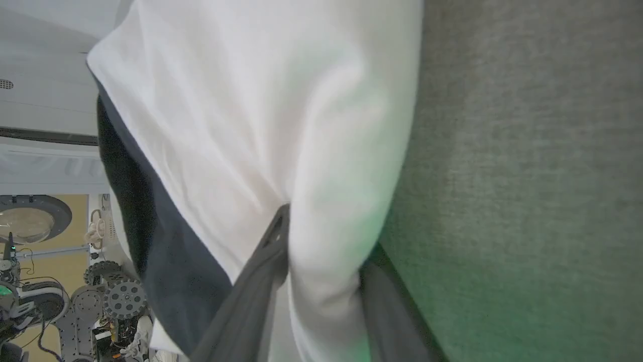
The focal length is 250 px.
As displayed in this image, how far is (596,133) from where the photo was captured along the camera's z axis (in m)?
0.053

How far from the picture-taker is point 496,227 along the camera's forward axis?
79 millimetres
